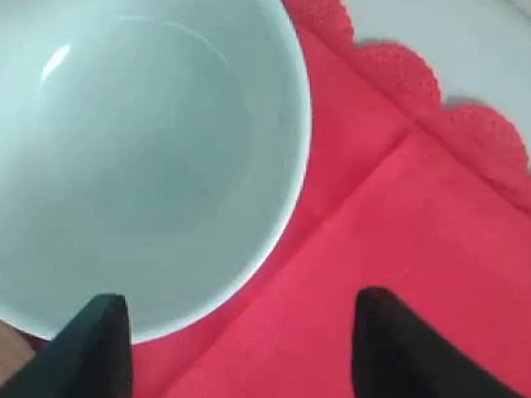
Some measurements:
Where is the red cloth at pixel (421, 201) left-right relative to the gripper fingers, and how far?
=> Roughly 62mm to the right.
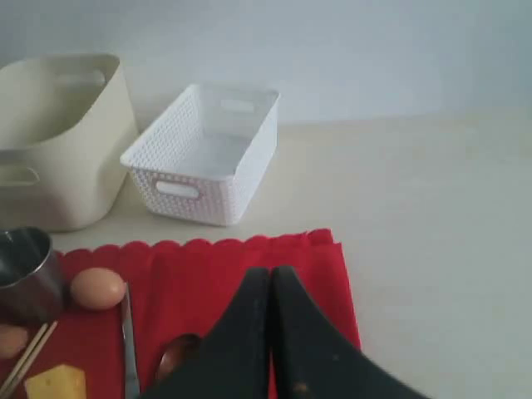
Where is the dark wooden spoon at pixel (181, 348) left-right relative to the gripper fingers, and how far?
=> Roughly 75mm to the left.
